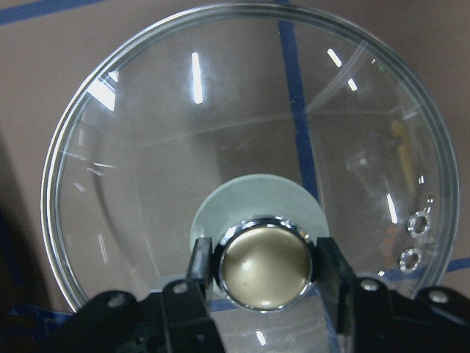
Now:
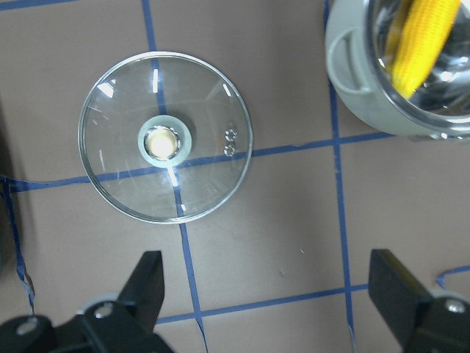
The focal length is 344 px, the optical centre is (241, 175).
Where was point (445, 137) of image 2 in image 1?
out of view
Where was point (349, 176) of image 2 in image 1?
out of view
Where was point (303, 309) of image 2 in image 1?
out of view
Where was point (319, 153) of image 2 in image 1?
out of view
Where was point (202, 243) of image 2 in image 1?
out of view
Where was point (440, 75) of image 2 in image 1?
out of view
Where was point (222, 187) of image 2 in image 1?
hidden
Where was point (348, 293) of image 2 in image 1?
out of view
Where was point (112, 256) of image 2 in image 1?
out of view
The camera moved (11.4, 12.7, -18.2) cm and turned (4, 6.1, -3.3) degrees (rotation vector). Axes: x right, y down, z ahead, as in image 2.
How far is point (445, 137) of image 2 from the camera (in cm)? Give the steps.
In image 1: out of view, so can't triangulate
Estimated depth: about 39.7 cm
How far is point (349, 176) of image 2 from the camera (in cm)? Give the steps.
In image 1: out of view, so can't triangulate
Estimated depth: about 51.6 cm
